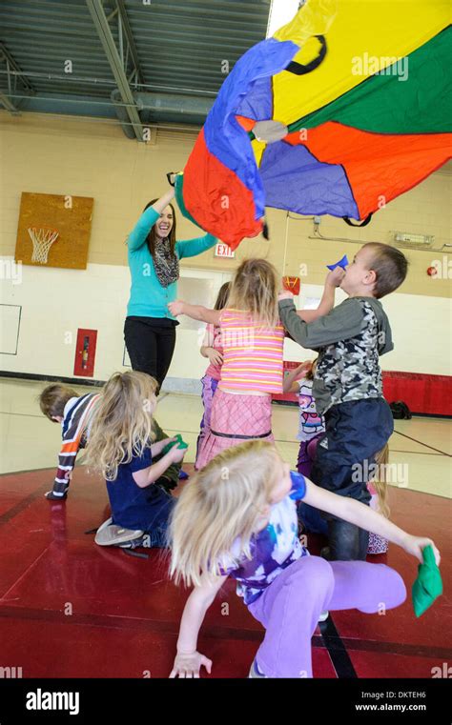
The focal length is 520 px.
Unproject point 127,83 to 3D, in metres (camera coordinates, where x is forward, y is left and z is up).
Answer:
(6.43, 1.22, 3.46)

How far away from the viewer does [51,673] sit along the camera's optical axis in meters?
1.13

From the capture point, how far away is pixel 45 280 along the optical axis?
7871 millimetres

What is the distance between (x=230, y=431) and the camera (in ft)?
6.33

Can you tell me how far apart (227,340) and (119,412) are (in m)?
0.48

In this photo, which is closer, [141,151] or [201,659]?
[201,659]

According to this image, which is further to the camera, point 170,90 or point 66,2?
point 170,90

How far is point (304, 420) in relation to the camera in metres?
2.49

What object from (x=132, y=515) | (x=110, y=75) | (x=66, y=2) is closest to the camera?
(x=132, y=515)

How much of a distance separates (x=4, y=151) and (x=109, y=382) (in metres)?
7.41

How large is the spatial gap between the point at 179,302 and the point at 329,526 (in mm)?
1014

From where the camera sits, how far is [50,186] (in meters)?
7.81

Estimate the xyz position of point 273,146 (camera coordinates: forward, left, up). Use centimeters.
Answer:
(244, -22, 102)

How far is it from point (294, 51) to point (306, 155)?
850 millimetres

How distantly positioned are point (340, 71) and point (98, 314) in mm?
6357

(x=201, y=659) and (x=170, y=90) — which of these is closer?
(x=201, y=659)

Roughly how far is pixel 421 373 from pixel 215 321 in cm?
662

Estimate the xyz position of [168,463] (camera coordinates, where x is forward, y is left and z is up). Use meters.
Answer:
(1.95, 0.22, -0.38)

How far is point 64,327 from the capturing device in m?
7.89

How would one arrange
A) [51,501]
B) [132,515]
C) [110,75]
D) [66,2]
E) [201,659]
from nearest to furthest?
1. [201,659]
2. [132,515]
3. [51,501]
4. [66,2]
5. [110,75]

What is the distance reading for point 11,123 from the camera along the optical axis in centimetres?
789

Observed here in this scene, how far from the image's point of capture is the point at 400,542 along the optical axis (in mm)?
1154

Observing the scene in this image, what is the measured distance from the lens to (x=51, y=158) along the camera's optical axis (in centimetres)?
784
